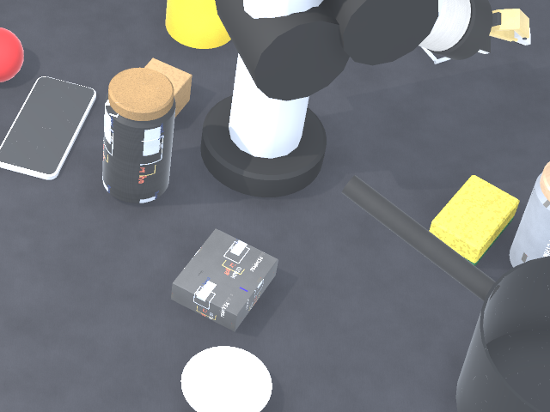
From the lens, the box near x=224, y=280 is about 1.37 m away.
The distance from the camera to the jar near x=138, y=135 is 1.38 m.
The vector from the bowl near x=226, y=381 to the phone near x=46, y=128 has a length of 0.37 m.
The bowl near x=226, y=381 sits 1.32 m from the camera.
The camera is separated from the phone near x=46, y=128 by 1.51 m.
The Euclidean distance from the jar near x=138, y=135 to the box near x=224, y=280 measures 0.17 m.
